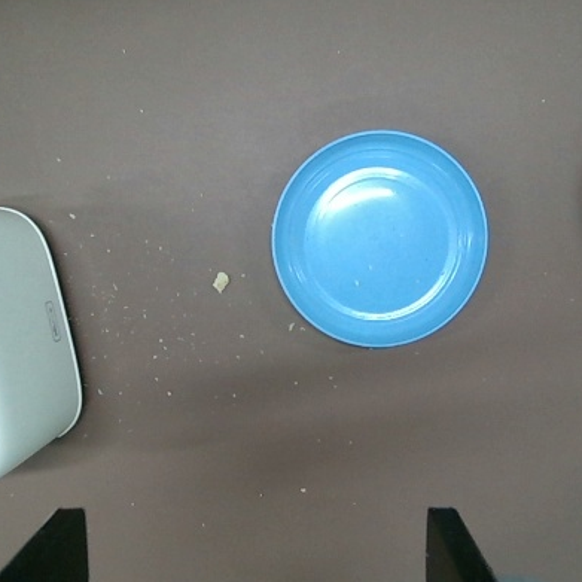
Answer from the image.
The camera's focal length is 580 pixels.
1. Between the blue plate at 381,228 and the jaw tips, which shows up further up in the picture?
the blue plate at 381,228
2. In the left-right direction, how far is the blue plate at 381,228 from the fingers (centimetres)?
9.1 cm to the right
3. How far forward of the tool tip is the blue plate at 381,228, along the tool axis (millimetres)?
391 mm
